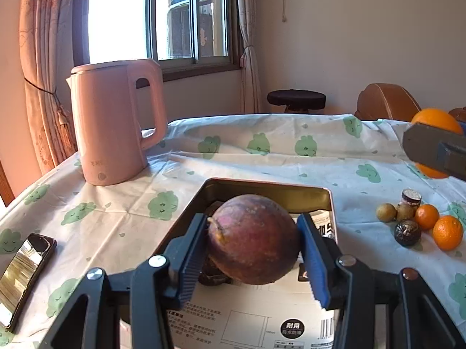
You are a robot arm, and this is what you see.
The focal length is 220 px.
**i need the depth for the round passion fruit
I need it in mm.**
91 millimetres

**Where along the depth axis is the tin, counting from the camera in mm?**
258 millimetres

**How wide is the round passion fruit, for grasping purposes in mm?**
43 millimetres

